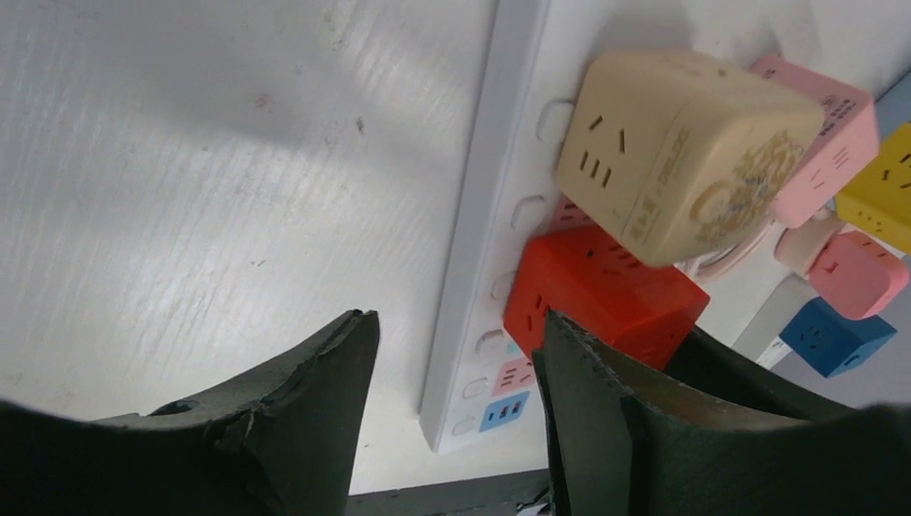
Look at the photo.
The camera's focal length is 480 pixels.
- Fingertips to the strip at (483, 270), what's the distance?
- 2.5 inches
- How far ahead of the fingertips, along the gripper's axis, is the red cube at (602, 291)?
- 1.0 inches
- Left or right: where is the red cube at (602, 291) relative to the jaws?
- Right
